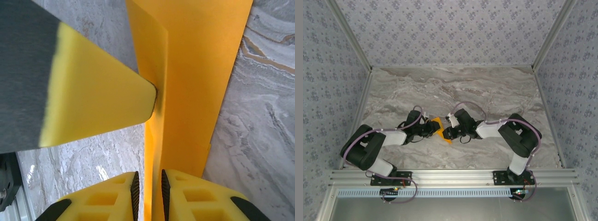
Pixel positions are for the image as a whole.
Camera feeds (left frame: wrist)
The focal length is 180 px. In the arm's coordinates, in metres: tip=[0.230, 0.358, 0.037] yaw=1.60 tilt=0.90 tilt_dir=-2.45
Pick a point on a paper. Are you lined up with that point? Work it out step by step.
Paper: pixel (198, 69)
Spot straight below the gripper: (164, 175)
Error right in the picture ~ 0.025 m
Error up in the picture ~ 0.059 m
Picture right, in the arm's axes = (cos(yaw), sin(yaw)) = (cos(1.60), sin(1.60)) = (-0.029, 1.000)
Picture up, in the arm's axes = (-sin(yaw), cos(yaw)) = (-1.000, -0.029)
Move = error right * picture right + error up * picture up = 0.025 * (-0.029, 1.000) + 0.059 * (-1.000, -0.029) = (-0.060, 0.023) m
New position = tip + move = (0.230, 0.358) + (-0.060, 0.023) = (0.170, 0.381) m
Distance to move = sqrt((-0.060)**2 + 0.023**2) = 0.064 m
Lined up (within 0.02 m)? 0.064 >= 0.02, so no
